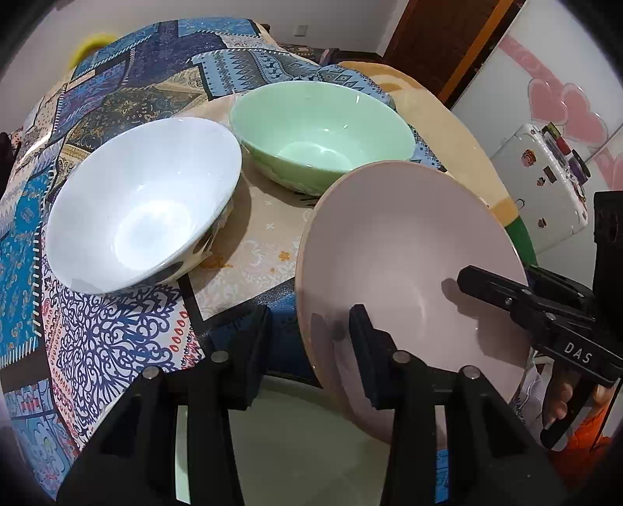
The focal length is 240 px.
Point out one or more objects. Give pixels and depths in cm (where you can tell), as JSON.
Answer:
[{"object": "pink bowl", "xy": [409, 249], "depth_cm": 15.0}, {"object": "green plate", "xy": [296, 448]}]

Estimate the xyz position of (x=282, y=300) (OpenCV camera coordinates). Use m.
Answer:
(-0.016, 0.027, 0.129)

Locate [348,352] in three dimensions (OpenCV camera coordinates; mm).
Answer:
(17, 48, 105)

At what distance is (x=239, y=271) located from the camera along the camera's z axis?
13.4 cm

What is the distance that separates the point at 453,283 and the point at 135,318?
20.6 cm

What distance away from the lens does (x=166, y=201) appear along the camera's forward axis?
0.15 metres

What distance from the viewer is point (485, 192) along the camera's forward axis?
0.21 m

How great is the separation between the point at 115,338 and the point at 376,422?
0.14 m

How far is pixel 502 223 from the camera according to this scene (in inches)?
8.03

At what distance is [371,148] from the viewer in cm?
19.7

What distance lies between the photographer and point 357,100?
0.20m

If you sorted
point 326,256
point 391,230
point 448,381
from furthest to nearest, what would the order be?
point 391,230 > point 326,256 > point 448,381

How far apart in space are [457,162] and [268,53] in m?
0.37

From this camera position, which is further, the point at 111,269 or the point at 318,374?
the point at 111,269

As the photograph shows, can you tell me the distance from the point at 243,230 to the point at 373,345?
10.5 cm

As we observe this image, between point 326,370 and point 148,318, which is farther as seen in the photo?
point 148,318

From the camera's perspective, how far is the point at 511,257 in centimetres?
12.7

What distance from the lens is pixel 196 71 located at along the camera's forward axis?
26.2 centimetres
